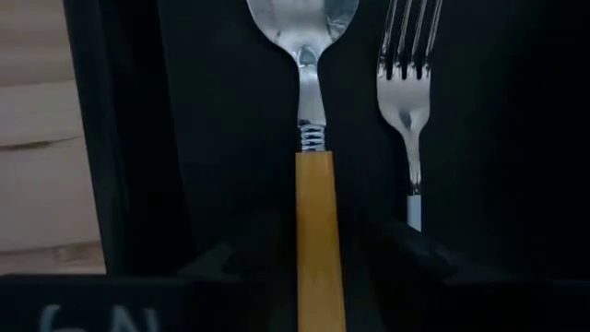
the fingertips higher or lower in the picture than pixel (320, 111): lower
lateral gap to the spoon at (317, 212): 0.3 cm left
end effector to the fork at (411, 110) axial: 2.1 cm
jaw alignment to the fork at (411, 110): 3.5 cm right, 3.7 cm up
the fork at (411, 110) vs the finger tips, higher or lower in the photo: higher
